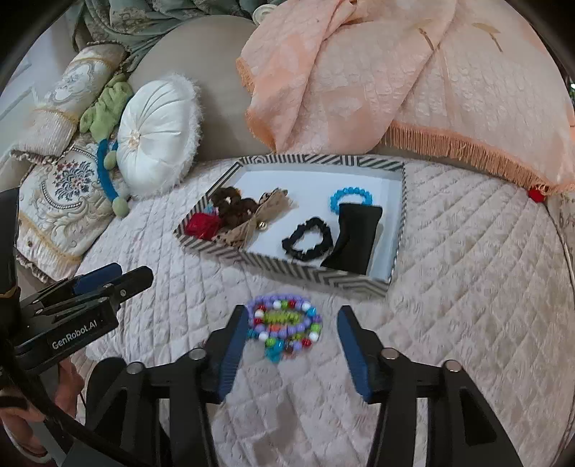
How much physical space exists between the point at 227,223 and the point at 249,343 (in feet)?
0.62

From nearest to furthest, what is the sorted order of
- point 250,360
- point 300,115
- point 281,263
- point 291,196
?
1. point 250,360
2. point 281,263
3. point 291,196
4. point 300,115

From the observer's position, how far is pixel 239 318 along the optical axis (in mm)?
105

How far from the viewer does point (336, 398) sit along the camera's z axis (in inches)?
6.58

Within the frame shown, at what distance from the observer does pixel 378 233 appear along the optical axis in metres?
0.27

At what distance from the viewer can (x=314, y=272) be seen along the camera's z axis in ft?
0.75

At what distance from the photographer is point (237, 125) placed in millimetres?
515

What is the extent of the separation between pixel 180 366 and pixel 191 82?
66.7 cm

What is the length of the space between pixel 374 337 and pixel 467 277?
20.8 cm

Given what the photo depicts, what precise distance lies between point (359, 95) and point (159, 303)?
486 mm

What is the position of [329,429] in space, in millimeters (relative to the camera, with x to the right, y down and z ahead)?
(35, 154, 149)

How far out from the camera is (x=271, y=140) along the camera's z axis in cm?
48.2

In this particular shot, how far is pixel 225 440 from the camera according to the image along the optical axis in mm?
157

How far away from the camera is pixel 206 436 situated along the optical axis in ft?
0.14

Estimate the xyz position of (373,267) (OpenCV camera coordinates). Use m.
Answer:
(0.097, 0.014, 0.244)

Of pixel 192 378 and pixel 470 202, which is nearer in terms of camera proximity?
pixel 192 378

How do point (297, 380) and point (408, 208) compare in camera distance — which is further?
point (408, 208)
